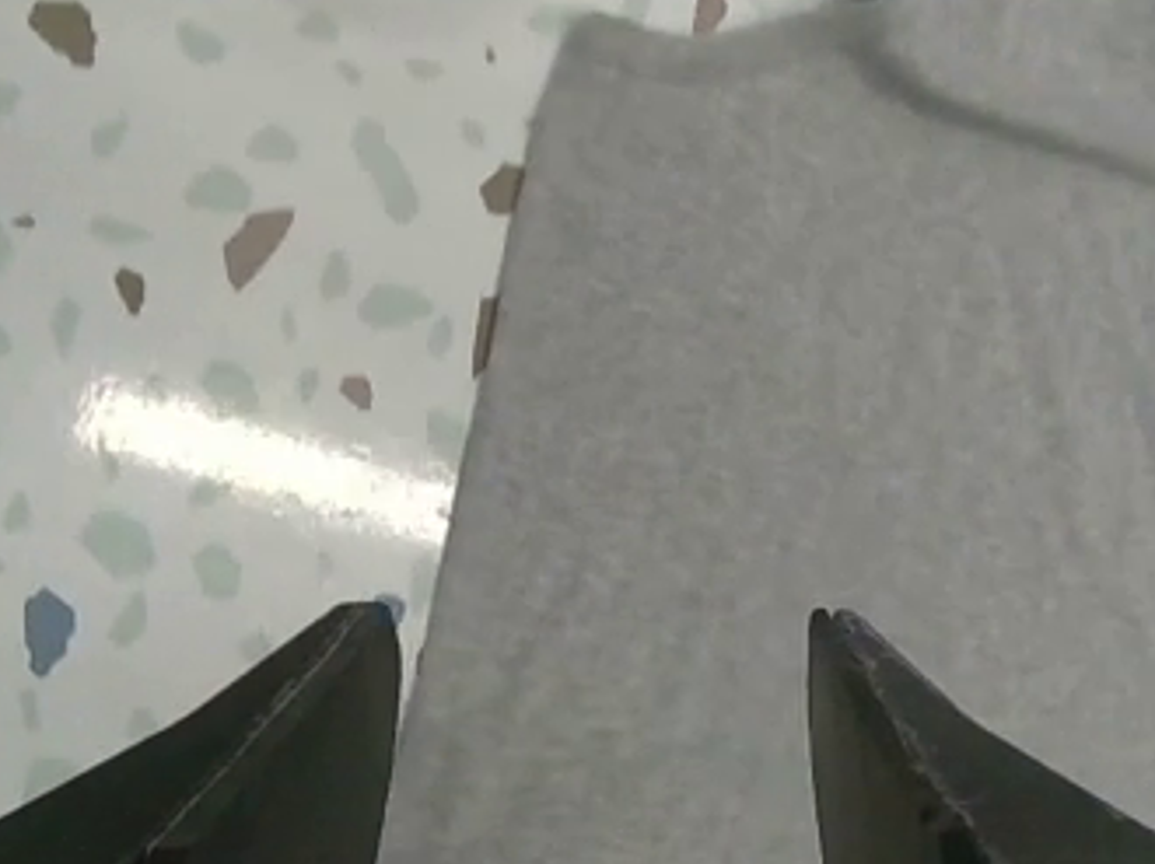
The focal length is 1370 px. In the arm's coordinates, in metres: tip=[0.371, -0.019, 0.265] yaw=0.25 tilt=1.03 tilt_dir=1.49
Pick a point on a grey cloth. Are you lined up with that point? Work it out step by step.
Grey cloth: pixel (911, 323)
Going straight down, the gripper lands at: (180, 580)
Offset right in the picture: about 0.252 m
Offset up in the picture: about 0.090 m
Picture right, in the arm's axes = (cos(yaw), sin(yaw)) = (cos(0.25), sin(0.25)) = (0.969, 0.247)
Picture up, in the arm's axes = (-sin(yaw), cos(yaw)) = (-0.247, 0.969)
Move = offset right * picture right + offset up * picture up = 0.252 * (0.969, 0.247) + 0.090 * (-0.247, 0.969) = (0.222, 0.149) m
Target = tip + move = (0.371, -0.019) + (0.222, 0.149) = (0.593, 0.130) m
Length of the move = sqrt(0.222^2 + 0.149^2) = 0.267 m
Lined up (within 0.02 m)? 0.267 >= 0.02, so no
